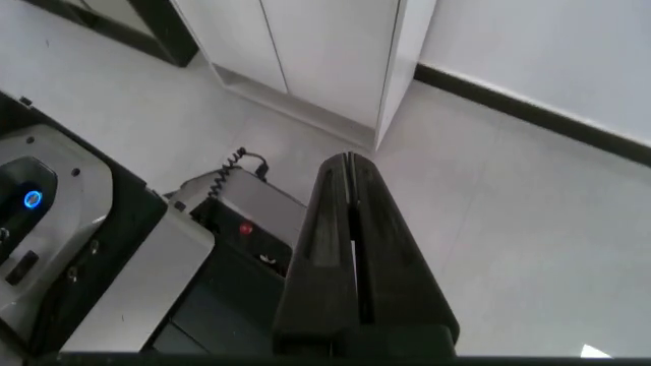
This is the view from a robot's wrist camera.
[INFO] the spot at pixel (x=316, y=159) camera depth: 0.89m
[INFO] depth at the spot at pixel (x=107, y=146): 0.97m
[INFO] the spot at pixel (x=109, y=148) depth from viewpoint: 0.96m
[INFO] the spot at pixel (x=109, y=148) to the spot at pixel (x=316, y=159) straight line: 0.62m
